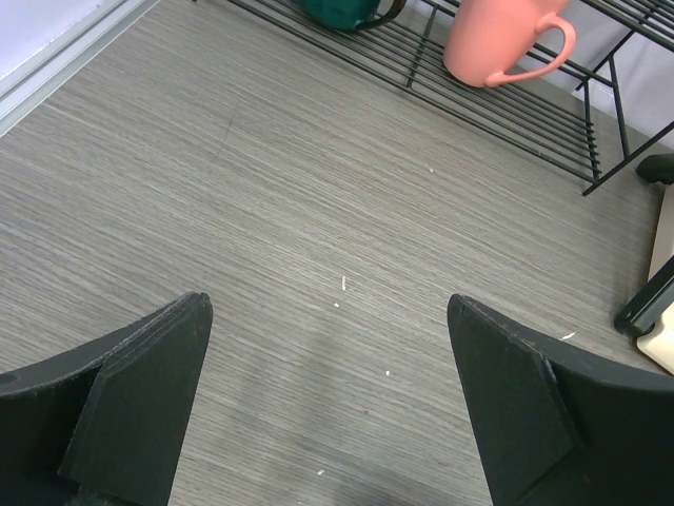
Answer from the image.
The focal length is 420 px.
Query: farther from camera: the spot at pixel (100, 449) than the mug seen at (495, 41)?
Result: No
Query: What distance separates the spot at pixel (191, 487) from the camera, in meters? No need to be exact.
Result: 0.21 m
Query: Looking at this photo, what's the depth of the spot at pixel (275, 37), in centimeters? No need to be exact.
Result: 38 cm
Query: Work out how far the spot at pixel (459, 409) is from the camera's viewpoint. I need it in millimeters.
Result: 270 mm
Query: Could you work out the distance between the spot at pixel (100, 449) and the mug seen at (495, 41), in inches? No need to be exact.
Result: 16 in
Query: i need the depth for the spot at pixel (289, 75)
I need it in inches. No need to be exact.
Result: 14 in
